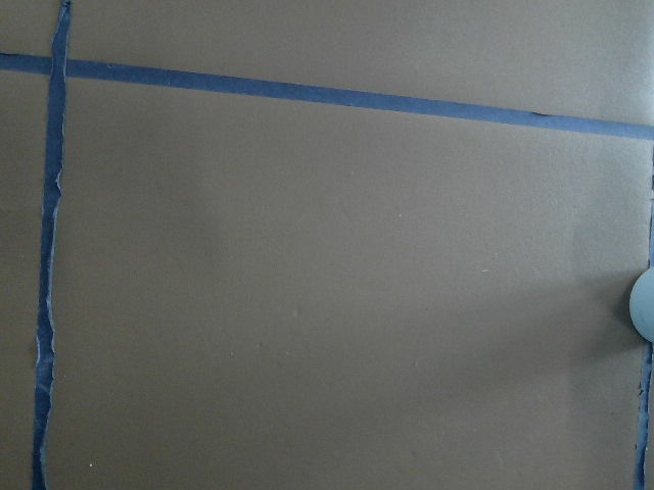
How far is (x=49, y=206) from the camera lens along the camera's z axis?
0.858 ft

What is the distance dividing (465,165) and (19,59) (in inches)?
10.56

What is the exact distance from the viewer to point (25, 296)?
0.260 metres

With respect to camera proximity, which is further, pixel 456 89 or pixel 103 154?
pixel 456 89

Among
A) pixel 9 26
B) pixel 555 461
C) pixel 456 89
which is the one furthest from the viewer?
pixel 555 461

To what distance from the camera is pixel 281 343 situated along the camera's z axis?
289mm

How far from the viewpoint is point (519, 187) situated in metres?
0.320

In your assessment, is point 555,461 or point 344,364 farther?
point 555,461

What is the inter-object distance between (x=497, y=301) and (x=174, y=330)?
8.16 inches

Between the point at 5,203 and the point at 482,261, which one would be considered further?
the point at 482,261

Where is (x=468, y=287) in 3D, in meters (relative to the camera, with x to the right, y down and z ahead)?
(0.093, 0.026, 0.314)

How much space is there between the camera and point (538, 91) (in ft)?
1.053

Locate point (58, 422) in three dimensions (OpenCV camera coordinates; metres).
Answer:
(-0.150, 0.098, 0.265)

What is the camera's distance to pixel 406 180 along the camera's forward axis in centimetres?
30.4

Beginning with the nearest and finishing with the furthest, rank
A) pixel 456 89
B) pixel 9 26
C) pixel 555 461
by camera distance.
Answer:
pixel 9 26, pixel 456 89, pixel 555 461

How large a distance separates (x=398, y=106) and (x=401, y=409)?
19.4 cm

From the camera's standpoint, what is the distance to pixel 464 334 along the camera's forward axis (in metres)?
0.314

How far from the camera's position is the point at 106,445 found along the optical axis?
27.0cm

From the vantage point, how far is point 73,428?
0.874 feet

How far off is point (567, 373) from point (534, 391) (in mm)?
28

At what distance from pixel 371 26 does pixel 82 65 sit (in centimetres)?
17.1

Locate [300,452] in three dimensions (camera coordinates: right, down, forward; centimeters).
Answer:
(-1.6, 12.6, 29.3)

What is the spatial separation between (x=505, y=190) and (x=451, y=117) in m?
0.061
